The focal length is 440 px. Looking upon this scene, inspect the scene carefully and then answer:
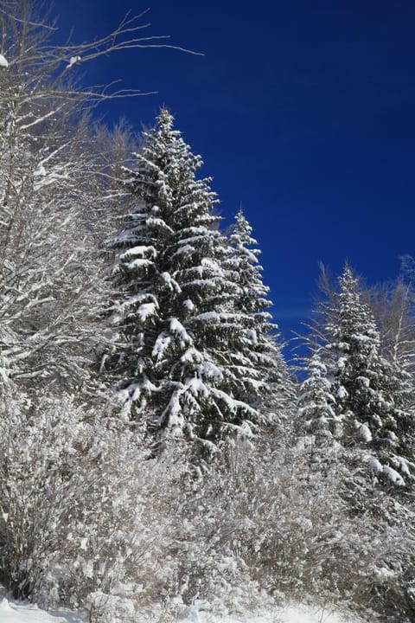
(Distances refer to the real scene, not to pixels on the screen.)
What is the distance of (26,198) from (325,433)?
10.2 meters

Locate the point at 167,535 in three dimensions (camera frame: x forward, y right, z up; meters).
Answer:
(5.28, -0.48, -2.66)

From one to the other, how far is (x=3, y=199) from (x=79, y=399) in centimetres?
573

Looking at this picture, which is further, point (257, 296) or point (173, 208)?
point (257, 296)

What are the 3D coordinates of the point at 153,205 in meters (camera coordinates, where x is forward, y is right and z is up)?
(13.59, -1.66, 3.25)

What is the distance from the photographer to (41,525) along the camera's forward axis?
429 centimetres

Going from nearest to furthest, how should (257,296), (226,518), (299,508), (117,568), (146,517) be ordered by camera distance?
1. (117,568)
2. (146,517)
3. (226,518)
4. (299,508)
5. (257,296)

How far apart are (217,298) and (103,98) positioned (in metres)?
10.0

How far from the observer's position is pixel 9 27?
4.74 metres

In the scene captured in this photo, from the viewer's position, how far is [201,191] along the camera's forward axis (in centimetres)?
1334

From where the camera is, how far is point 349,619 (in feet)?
23.9

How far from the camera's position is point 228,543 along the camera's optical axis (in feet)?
20.7

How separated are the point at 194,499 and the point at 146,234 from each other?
8.91 metres

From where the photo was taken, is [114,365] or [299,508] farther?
[114,365]

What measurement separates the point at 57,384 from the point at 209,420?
4032 millimetres

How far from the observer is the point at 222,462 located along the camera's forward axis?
33.0 feet

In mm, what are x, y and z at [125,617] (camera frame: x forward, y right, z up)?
(4152, -766, -2865)

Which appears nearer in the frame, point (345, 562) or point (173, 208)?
point (345, 562)

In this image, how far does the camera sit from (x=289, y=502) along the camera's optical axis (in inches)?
306

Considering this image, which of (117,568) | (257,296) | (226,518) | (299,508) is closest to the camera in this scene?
(117,568)

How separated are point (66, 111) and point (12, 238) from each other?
7.18 feet

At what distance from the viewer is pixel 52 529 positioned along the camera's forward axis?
416 cm

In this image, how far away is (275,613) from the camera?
6188 millimetres
